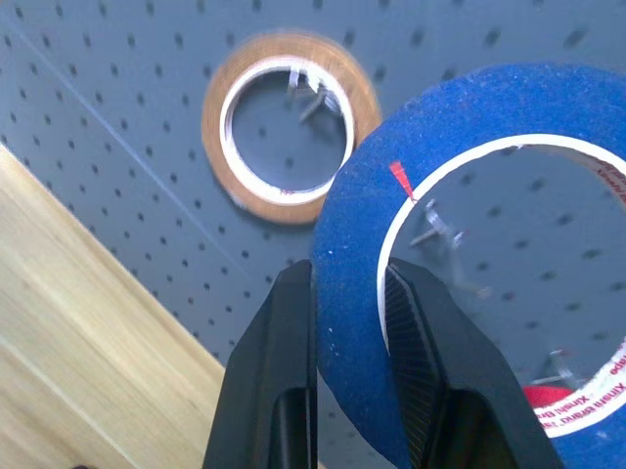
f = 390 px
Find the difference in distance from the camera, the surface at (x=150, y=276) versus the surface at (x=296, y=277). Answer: 9.7 in
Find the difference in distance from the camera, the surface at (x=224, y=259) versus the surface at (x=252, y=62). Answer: 3.2 in
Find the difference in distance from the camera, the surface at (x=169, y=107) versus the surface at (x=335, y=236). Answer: 6.2 in
